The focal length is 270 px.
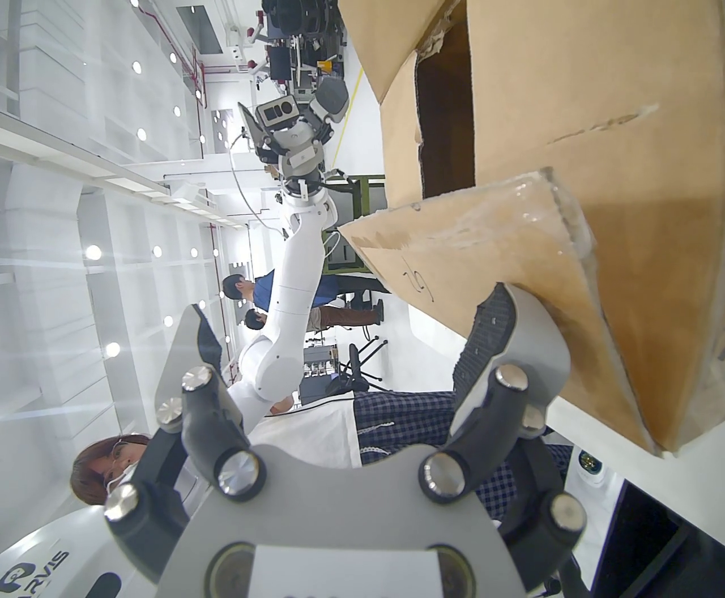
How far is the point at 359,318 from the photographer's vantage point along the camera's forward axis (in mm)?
2827

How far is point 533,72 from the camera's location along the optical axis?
0.110m

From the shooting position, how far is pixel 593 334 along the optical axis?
7.5 cm

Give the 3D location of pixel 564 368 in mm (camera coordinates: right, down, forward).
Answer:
(60, 24, 73)

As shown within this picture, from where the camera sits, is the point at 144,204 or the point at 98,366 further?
the point at 144,204

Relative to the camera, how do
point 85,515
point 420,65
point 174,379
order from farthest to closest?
point 85,515 > point 420,65 > point 174,379

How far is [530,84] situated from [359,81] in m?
3.635

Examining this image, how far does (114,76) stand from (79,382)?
15.674ft

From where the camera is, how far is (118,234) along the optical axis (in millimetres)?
4220

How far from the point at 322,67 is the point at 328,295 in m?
3.364

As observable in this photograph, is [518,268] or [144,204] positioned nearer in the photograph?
[518,268]

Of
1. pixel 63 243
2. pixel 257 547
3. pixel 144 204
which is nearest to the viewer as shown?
pixel 257 547

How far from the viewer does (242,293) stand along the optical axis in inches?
73.23

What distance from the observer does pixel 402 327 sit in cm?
249.8

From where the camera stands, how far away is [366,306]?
9.893 feet

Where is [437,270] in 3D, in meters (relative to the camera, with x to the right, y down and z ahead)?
(0.049, -0.009, 0.158)

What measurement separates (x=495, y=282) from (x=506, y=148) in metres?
0.076

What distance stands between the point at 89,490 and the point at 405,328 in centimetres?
217.5

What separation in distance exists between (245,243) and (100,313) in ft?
10.611

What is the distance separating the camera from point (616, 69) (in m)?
0.081

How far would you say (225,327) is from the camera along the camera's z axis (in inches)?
257.02

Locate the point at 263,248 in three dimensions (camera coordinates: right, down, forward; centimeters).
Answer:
(-217.5, -90.5, 651.3)

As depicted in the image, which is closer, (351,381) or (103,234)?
(351,381)
